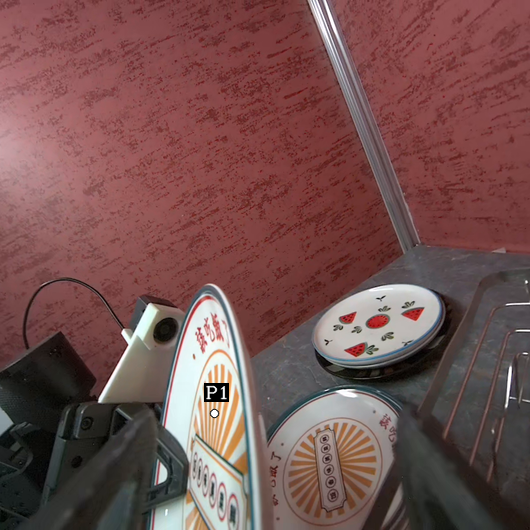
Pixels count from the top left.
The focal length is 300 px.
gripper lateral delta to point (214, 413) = 2.6 centimeters left
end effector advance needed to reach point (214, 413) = 3.8 centimeters
